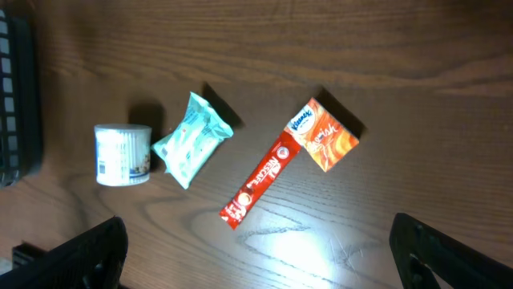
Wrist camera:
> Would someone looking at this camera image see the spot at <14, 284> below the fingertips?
yes
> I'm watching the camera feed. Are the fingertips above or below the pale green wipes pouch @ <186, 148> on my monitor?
below
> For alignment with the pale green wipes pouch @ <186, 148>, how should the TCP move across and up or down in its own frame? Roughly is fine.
10 cm to the left and 9 cm down
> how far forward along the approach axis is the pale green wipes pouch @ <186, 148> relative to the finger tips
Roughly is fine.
26 cm
